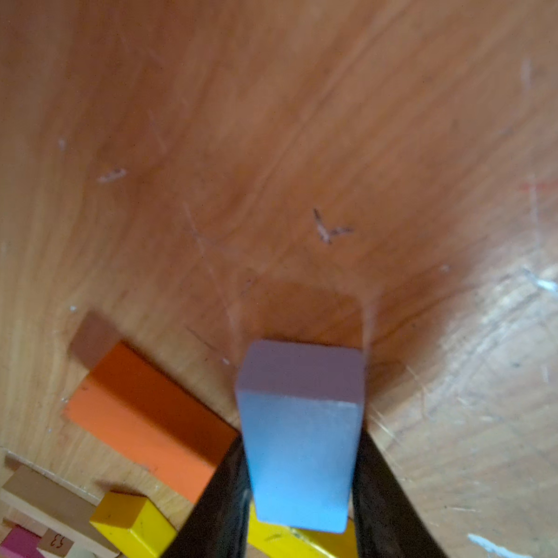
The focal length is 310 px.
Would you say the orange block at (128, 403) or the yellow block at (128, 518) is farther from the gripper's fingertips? the yellow block
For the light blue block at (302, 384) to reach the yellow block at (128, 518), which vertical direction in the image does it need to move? down
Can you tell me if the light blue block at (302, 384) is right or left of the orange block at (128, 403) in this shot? right
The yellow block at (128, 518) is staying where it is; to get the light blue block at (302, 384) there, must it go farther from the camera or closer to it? farther
